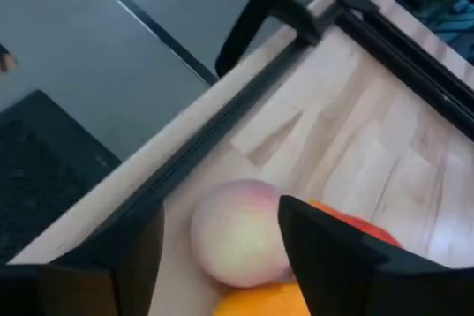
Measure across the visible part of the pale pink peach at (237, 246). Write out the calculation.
Actual size ≈ 7.1 cm
Edge pixels: (230, 183), (243, 287)
Apparent size = √((243 − 230)² + (287 − 183)²) = 105 px
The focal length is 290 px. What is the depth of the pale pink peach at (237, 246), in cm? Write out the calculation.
Depth = focal length × actual size ÷ apparent size = 290 × 7.1 ÷ 105 = 19.6 cm
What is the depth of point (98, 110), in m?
1.22
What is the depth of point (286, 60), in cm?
34.9
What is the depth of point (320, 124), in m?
0.33
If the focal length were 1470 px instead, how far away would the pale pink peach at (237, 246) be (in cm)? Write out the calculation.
Depth = focal length × actual size ÷ apparent size = 1470 × 7.1 ÷ 105 = 99.4 cm
